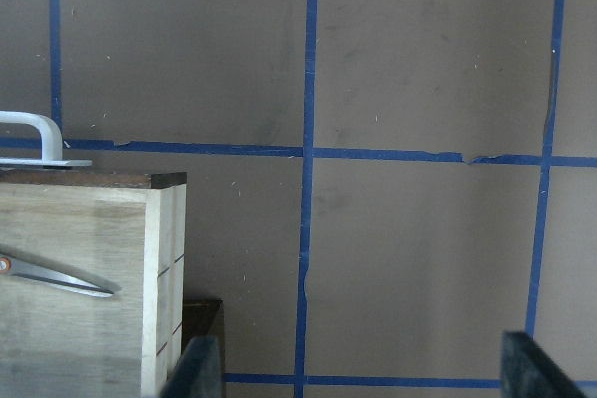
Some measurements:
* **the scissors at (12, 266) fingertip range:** 30 centimetres
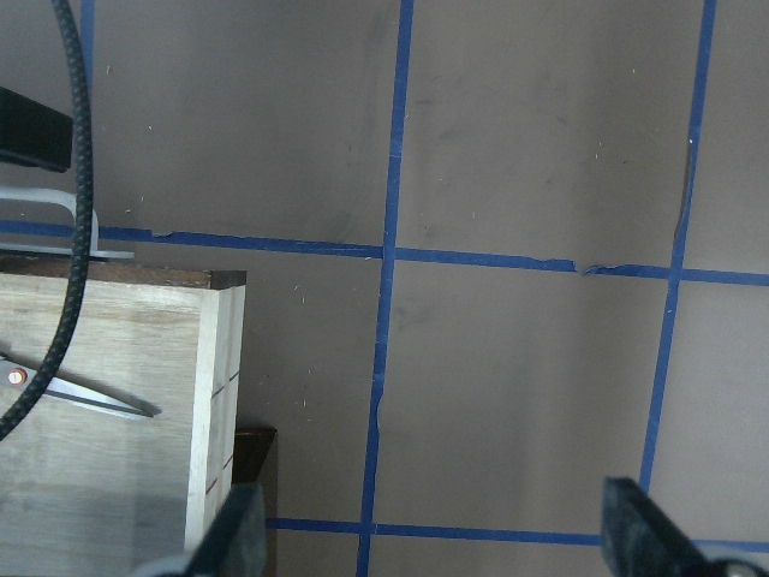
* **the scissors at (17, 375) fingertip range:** 29 centimetres
